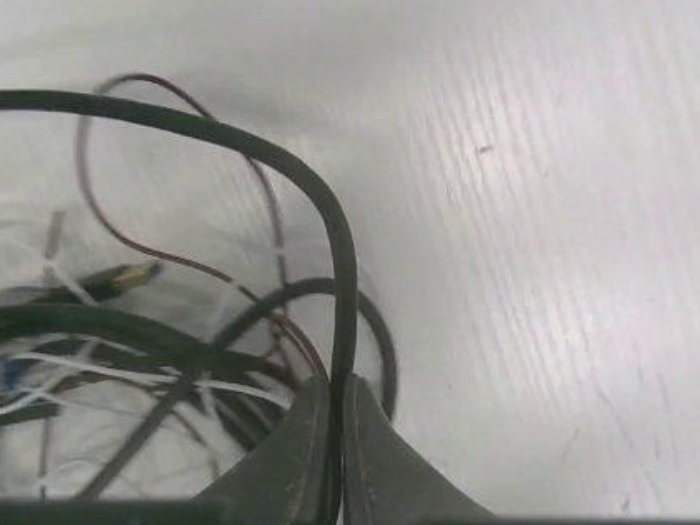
Relative to the camera, the spot at (679, 469) sits at a depth of 9.1 inches.
Relative to the camera, the spot at (440, 170) sits at a depth of 8.5 inches.
Relative to the camera, the spot at (532, 92) sits at a depth of 8.3 inches.
Relative to the camera, the spot at (365, 420) sits at a depth of 4.4 inches.
Relative to the camera, the spot at (514, 125) sits at a depth of 8.4 inches.
